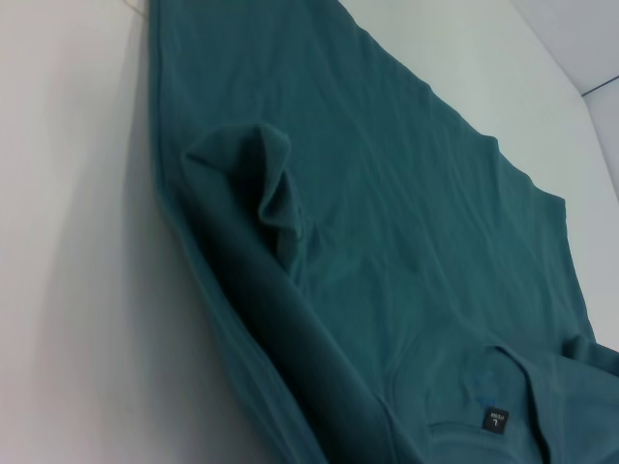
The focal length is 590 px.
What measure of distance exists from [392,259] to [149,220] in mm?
171

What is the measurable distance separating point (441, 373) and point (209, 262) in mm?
176

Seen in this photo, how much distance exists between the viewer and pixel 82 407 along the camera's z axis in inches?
7.48

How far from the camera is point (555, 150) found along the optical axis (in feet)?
2.56

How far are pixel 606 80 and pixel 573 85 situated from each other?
0.184ft

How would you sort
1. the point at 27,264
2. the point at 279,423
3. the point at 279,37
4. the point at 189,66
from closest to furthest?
the point at 27,264 → the point at 279,423 → the point at 189,66 → the point at 279,37

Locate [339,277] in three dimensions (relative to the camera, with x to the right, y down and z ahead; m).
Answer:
(0.020, 0.023, 0.313)

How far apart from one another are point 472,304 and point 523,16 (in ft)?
2.25

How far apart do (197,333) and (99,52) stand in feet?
0.42

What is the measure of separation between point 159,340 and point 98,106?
0.10m

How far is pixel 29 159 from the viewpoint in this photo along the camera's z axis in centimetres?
20.9

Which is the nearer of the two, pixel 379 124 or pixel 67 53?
pixel 67 53

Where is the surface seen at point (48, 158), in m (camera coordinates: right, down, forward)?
(-0.092, -0.028, 0.215)

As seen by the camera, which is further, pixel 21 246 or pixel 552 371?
pixel 552 371

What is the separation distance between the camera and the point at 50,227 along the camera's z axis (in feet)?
0.67

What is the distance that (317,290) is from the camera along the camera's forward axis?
29.6 cm

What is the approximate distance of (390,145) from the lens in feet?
1.38

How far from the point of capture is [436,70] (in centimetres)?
55.9

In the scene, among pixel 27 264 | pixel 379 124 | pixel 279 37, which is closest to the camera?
pixel 27 264

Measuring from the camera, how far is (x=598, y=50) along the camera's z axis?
38.45 inches

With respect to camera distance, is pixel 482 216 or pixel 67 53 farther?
pixel 482 216

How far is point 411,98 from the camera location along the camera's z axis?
0.48 metres

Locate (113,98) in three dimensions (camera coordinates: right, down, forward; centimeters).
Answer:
(-7.9, -5.8, 24.9)
